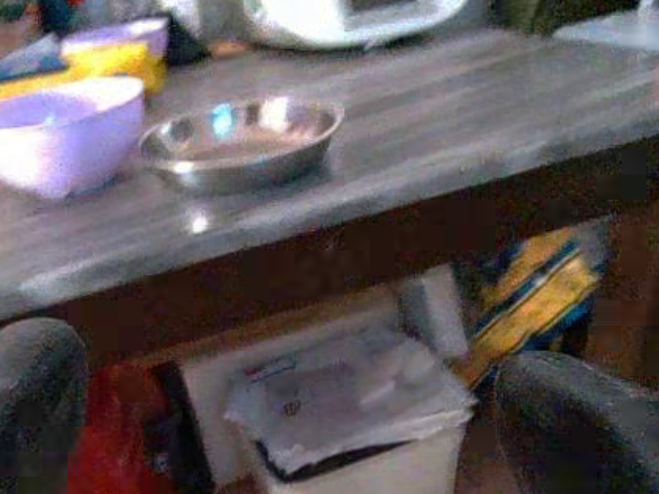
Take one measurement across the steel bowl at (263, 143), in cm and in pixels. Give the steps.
Physical span: about 13.7 cm
Endpoints: (140, 157), (331, 136)
Apparent span = sqrt((331 - 140)^2 + (157 - 136)^2) = 192 px
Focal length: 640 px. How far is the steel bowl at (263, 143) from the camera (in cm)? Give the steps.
Depth = focal length * physical span / apparent span = 640 * 13.7 / 192 = 45.7 cm
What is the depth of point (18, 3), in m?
0.77
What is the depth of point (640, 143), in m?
0.50
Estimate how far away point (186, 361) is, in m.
0.98
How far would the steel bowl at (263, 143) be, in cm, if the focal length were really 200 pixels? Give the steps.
Depth = focal length * physical span / apparent span = 200 * 13.7 / 192 = 14.3 cm
